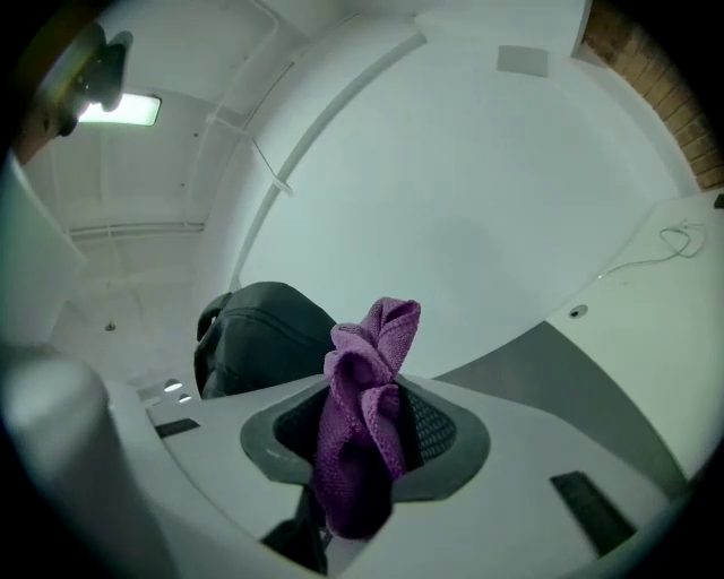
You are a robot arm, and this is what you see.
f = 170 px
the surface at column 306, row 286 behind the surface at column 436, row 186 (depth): 39.3 centimetres
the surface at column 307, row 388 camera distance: 8.0 centimetres
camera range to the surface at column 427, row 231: 59.3 centimetres
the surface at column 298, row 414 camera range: 6.5 centimetres
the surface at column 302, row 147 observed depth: 79.7 centimetres
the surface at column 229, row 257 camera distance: 141.2 centimetres
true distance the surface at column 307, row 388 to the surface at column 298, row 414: 1.6 centimetres
